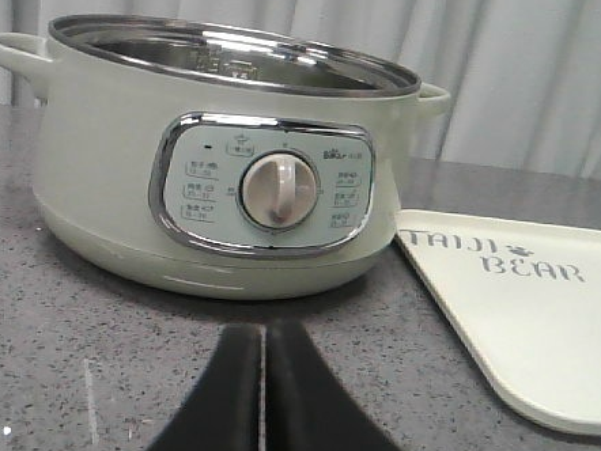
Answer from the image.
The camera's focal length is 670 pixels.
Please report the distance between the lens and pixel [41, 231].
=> 0.441 metres
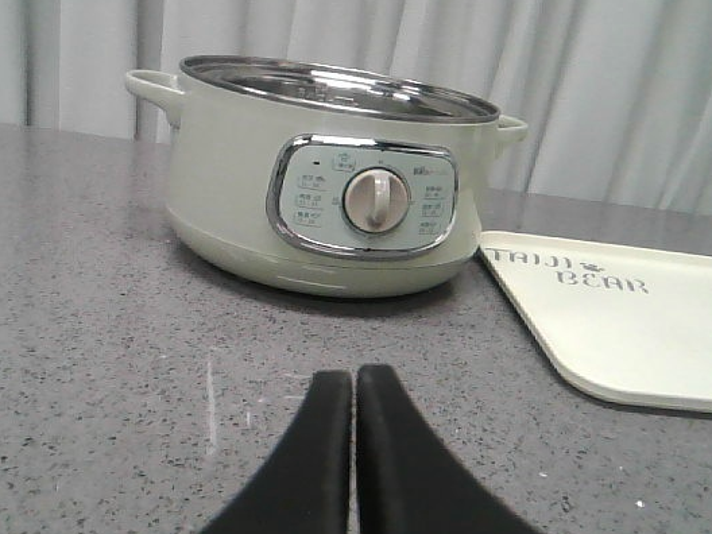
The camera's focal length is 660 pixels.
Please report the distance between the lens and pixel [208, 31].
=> 0.760 metres
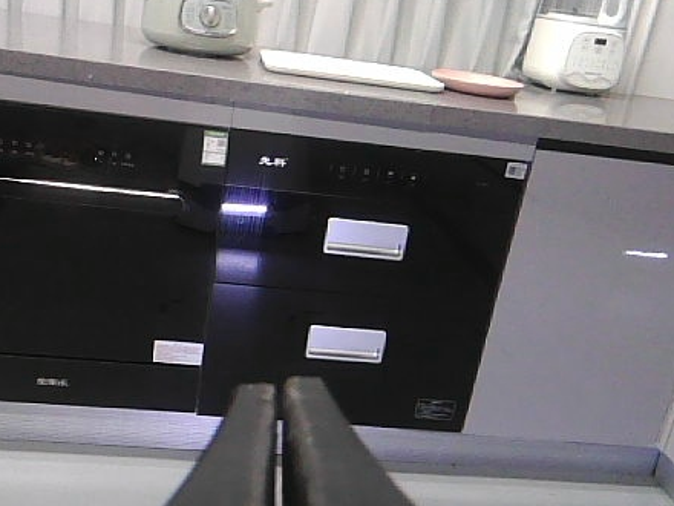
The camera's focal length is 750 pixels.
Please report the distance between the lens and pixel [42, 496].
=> 1.444 metres
